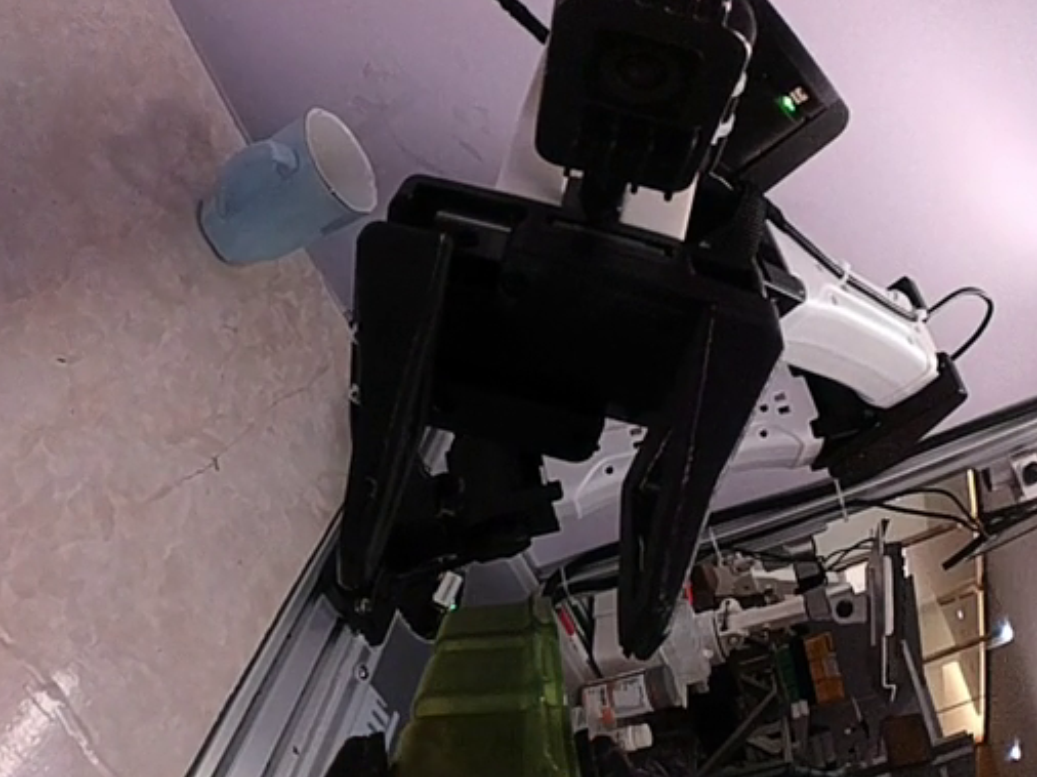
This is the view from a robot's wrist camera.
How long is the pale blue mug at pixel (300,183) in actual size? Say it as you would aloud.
one hundred twenty-six millimetres

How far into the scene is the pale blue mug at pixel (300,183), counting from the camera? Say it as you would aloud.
four hundred thirty-eight millimetres

